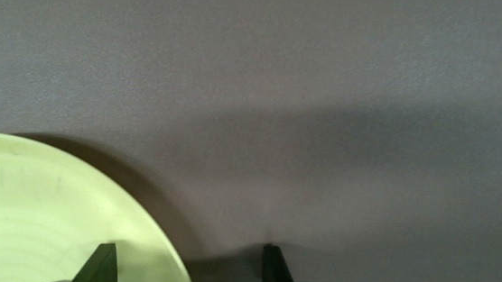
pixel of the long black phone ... No long black phone in view
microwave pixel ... No microwave in this image
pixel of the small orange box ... No small orange box visible
